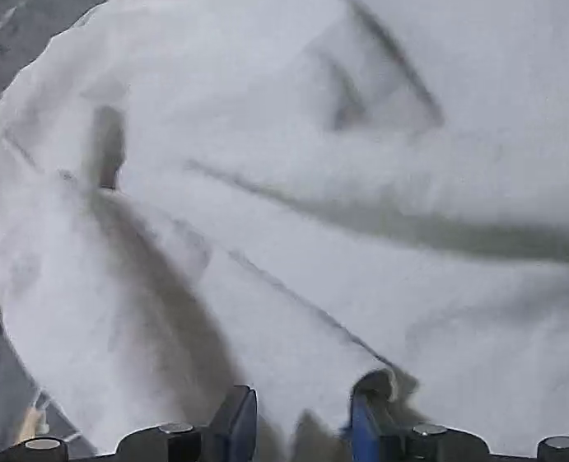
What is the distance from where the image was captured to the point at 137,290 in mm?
198

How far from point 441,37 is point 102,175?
0.204 meters

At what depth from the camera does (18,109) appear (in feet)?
1.491

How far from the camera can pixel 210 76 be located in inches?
12.09

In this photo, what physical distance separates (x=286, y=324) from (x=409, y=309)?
38 millimetres

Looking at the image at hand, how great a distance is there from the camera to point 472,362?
0.158 metres

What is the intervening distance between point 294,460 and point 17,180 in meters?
0.318

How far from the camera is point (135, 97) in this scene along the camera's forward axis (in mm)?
367

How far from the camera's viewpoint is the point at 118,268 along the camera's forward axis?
20.4cm

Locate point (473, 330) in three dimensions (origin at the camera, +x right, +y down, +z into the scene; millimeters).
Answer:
(51, 27, 160)

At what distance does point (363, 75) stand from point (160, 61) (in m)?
0.181

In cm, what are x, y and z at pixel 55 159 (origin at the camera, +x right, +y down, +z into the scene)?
(-14.8, -4.7, 37.7)

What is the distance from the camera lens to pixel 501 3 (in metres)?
0.214

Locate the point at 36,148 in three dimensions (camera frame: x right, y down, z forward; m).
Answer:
(-0.177, -0.060, 0.412)

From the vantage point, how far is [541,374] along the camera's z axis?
0.484 feet

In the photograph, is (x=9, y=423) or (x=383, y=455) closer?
(x=383, y=455)

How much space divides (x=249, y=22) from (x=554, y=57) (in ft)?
0.519

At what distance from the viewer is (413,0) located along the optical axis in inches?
9.81

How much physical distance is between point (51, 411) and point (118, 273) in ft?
0.313
